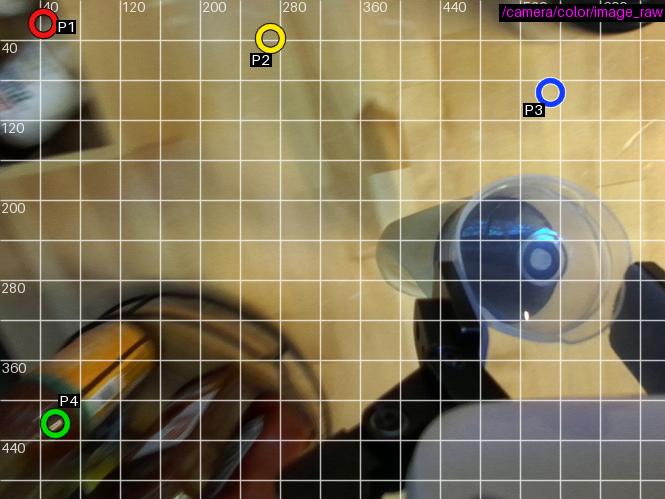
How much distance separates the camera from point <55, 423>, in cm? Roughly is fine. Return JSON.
{"answer_cm": 30}

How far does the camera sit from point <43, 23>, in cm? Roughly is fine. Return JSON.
{"answer_cm": 29}

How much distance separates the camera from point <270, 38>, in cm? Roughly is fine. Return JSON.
{"answer_cm": 31}

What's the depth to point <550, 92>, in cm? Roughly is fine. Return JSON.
{"answer_cm": 29}

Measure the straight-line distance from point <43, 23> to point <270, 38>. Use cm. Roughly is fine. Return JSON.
{"answer_cm": 13}

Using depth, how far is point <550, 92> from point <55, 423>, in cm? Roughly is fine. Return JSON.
{"answer_cm": 36}

